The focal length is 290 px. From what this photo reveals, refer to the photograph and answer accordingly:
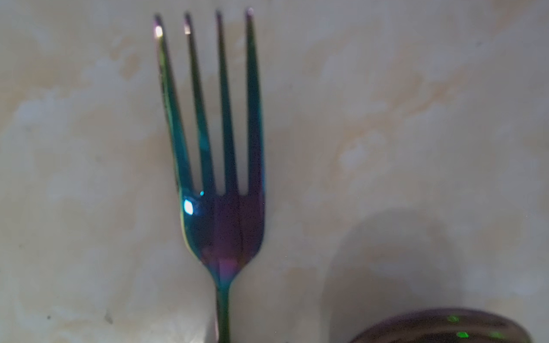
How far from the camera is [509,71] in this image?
8.4 centimetres

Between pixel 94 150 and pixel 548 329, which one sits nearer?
pixel 94 150

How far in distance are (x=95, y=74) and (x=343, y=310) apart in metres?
0.096

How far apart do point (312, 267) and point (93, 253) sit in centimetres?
6.7

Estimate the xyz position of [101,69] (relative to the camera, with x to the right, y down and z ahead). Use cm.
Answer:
(-4.7, -2.6, 7.3)

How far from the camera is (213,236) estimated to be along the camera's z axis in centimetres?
8.1

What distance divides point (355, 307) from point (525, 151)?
0.059 metres

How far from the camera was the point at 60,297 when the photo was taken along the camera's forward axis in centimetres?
8.4

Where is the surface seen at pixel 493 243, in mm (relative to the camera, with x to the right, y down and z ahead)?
(60, 19, 92)

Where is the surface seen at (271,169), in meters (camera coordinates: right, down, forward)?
(-0.002, 0.000, 0.082)

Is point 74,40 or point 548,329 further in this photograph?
point 548,329

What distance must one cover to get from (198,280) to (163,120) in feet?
0.151

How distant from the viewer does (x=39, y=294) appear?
84 millimetres

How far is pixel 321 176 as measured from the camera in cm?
8.4

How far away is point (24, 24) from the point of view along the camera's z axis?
0.227ft

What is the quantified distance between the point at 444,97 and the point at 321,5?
3.8 cm

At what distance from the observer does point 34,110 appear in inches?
2.88

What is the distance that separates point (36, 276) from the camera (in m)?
0.082

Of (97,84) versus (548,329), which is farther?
(548,329)

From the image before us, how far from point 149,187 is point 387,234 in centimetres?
7.0

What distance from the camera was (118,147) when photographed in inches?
3.04
